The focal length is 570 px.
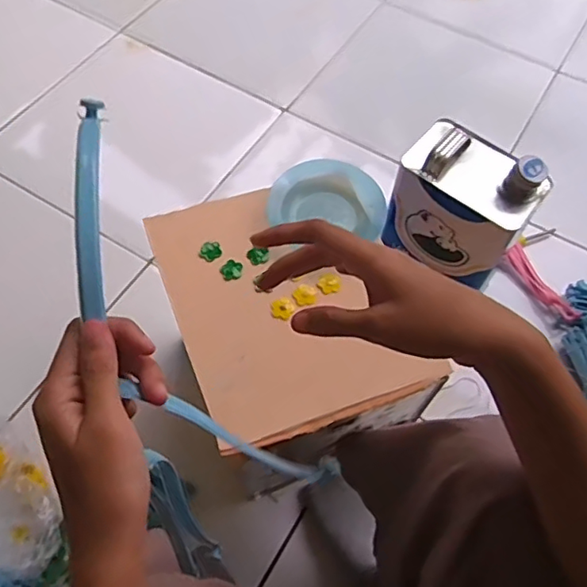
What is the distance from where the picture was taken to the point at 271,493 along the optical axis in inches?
28.16

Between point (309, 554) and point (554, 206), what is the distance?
101.0 cm

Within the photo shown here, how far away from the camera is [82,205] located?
0.923 ft

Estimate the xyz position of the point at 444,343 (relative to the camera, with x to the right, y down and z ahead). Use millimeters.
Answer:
(77, 25, 290)

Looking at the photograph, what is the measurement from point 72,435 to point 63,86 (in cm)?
102.8

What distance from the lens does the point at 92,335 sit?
279 millimetres

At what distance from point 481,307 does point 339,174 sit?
15.30 inches

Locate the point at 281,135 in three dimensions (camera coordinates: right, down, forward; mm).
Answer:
(-30, -410, 1475)

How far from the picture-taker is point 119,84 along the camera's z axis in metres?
1.128

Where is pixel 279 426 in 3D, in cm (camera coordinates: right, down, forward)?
(-1.6, 15.1, 64.6)

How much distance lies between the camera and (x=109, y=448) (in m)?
0.266

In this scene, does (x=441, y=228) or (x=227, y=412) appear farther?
(x=441, y=228)

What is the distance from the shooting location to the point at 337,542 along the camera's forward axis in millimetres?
663

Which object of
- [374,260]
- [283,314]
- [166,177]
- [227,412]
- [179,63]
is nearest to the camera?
[374,260]

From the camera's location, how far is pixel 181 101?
1.141 m

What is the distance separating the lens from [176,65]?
1.102m

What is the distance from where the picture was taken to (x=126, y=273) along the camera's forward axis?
0.893 metres

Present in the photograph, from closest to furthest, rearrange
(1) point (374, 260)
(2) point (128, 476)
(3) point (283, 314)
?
1. (2) point (128, 476)
2. (1) point (374, 260)
3. (3) point (283, 314)

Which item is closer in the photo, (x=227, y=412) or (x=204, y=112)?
(x=227, y=412)

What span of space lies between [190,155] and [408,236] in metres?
0.609

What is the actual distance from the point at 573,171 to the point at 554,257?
42.3 centimetres

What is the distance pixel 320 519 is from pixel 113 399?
48.5 cm

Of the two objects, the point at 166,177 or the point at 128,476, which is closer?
the point at 128,476
